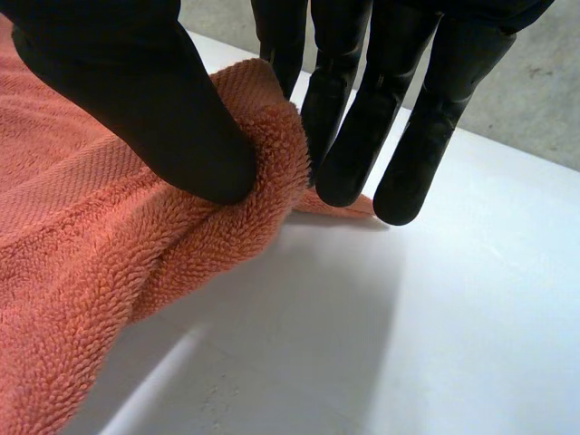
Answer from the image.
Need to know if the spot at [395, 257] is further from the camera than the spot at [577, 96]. Nope
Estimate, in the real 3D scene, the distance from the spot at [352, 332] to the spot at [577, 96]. The actual distance between the spot at [352, 332] and the spot at [577, 96] is close to 53.5 centimetres.
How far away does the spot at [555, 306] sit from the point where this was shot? From the viewpoint of this photo, the spot at [555, 306] is 22.9 centimetres away.
